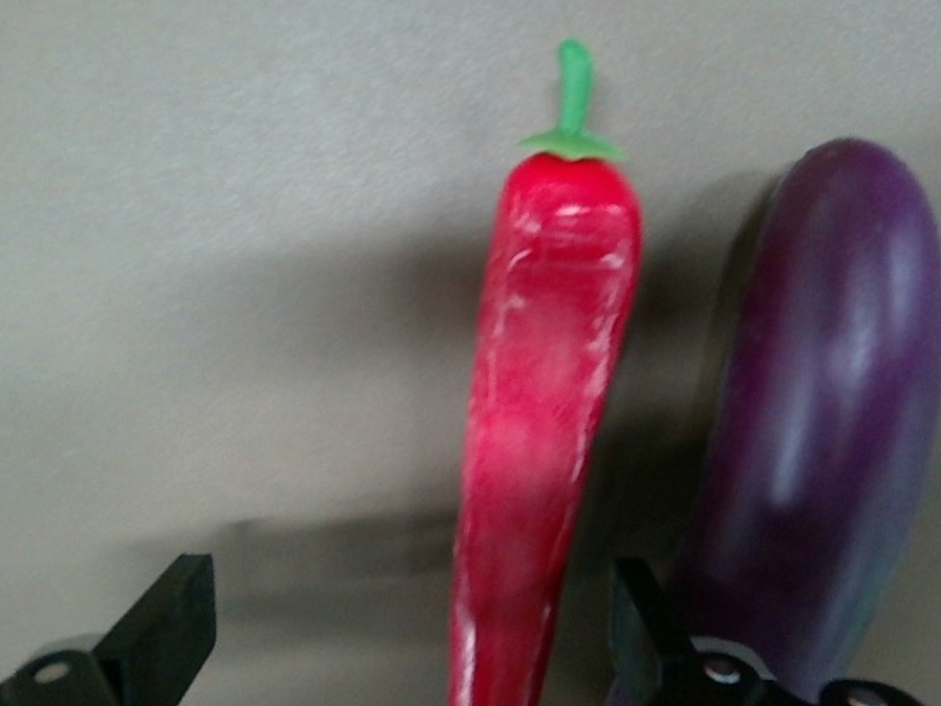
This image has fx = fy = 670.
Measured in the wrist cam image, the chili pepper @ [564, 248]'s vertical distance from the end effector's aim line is 7.8 cm up.
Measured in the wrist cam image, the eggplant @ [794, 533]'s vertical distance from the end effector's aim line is 2.4 cm up.
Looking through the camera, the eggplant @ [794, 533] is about 12.8 cm away.
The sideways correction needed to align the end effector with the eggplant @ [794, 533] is 7.6 cm right.
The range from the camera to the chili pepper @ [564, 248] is 12.8 cm.
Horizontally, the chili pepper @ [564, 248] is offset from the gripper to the right.
